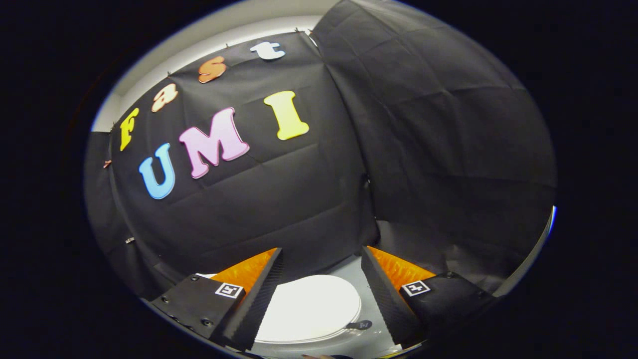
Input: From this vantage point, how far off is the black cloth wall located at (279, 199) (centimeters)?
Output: Around 75.9 centimeters.
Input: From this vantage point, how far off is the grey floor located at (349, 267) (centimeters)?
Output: Around 95.7 centimeters.
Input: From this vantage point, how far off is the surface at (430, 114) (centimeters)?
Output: Around 48.1 centimeters.
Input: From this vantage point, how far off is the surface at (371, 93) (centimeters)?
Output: Around 65.9 centimeters.
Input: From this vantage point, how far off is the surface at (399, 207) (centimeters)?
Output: Around 82.0 centimeters.
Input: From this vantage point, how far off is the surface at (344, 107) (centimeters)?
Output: Around 80.1 centimeters.
